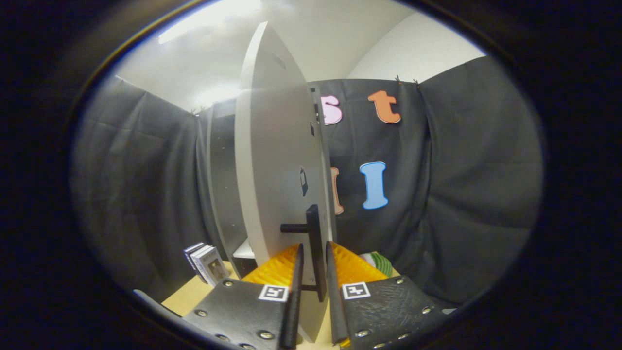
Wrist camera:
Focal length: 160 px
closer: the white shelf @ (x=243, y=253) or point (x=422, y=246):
the white shelf @ (x=243, y=253)
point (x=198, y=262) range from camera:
49cm
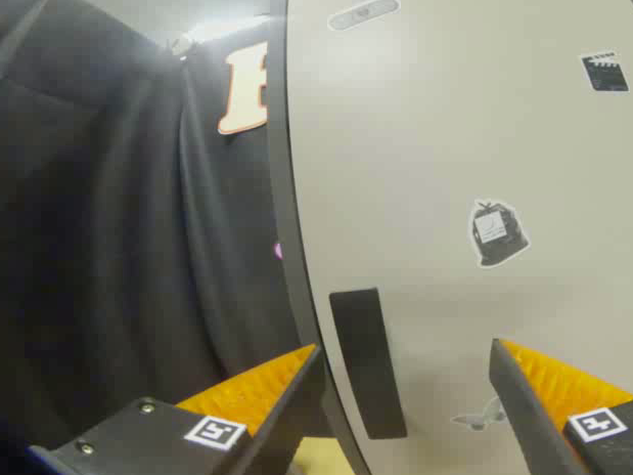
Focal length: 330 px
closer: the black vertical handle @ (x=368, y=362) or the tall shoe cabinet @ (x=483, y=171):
the tall shoe cabinet
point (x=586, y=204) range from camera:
17cm
